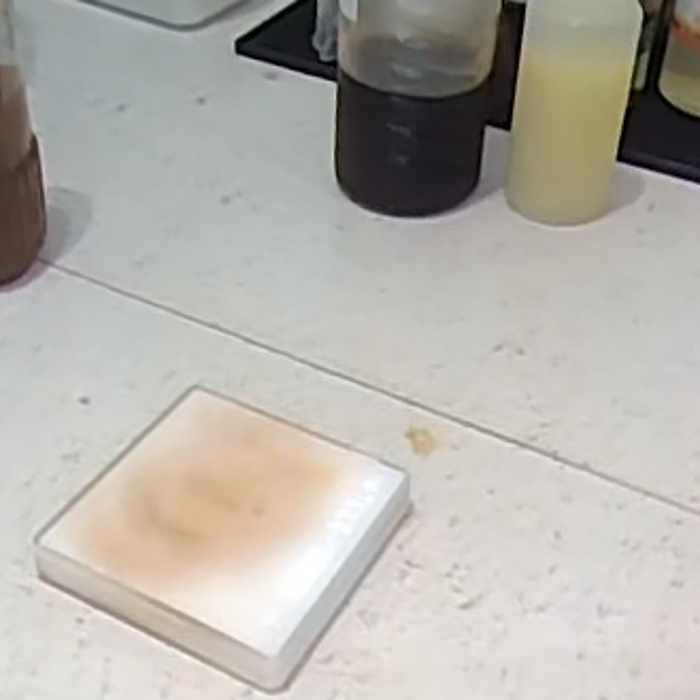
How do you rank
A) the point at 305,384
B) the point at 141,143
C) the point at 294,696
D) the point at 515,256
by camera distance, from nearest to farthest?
the point at 294,696
the point at 305,384
the point at 515,256
the point at 141,143

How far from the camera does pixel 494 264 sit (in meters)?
0.698

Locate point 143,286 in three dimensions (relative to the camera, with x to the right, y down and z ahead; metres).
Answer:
(-0.117, -0.036, 0.678)

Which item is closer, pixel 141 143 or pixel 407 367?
pixel 407 367

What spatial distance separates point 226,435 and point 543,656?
0.568 ft

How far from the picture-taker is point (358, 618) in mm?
508

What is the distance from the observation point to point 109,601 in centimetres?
49.8

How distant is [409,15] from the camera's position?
657mm

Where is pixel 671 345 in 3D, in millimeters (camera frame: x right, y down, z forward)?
(176, -2, 653)

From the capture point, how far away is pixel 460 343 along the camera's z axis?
645 mm

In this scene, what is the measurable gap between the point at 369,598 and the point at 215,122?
41.3cm

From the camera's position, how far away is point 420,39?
0.665 m

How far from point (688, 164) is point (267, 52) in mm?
318

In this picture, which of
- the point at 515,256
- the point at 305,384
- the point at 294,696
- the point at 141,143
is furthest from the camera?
the point at 141,143

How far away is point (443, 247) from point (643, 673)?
0.309 m

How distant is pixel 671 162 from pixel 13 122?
42.1 centimetres

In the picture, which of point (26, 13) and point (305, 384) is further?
point (26, 13)

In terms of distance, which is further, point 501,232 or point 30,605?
point 501,232

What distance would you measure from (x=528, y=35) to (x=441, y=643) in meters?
0.358

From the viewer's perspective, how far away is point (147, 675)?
48.0 centimetres

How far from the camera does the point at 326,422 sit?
60.2cm

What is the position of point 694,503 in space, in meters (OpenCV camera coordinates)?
(0.164, 0.073, 0.567)

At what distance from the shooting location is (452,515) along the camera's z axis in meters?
0.554
